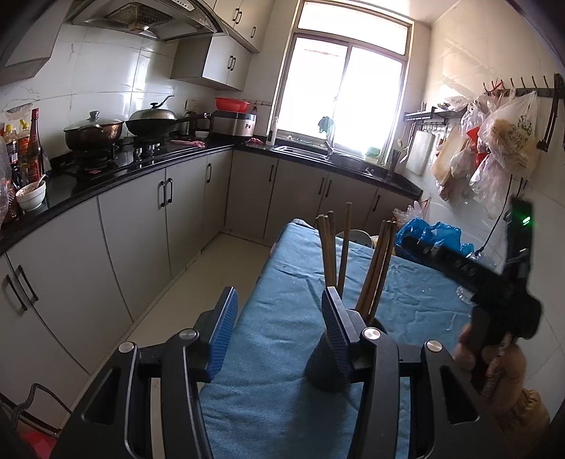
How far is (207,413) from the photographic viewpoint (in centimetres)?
18.0

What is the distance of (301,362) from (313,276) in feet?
0.69

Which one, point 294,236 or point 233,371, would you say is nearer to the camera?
point 233,371

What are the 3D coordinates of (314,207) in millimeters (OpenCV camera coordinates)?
(250, -214, 1573)

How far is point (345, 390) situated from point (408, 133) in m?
1.96

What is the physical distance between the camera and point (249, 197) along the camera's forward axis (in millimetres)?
1658

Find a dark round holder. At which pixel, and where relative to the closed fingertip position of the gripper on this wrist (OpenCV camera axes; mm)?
(327, 367), offset (55, 120, 87)

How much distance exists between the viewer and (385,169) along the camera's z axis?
1767mm

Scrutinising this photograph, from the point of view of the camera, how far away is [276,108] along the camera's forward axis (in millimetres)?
1831

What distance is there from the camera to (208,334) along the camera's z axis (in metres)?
0.08

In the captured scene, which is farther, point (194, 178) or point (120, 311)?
point (194, 178)

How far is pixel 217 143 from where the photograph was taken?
1385 mm

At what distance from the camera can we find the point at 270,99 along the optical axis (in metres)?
1.75

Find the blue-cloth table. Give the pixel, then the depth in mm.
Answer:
(268, 399), 216 mm

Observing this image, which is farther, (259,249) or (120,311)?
(259,249)

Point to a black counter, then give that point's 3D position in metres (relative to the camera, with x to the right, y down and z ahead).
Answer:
(117, 170), at (-0.627, -0.254, 0.630)

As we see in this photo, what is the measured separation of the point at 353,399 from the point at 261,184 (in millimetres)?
1511

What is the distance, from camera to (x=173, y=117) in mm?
937

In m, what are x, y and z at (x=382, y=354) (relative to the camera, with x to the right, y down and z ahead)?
(0.036, 0.042, 0.062)

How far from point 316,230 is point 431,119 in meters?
1.38
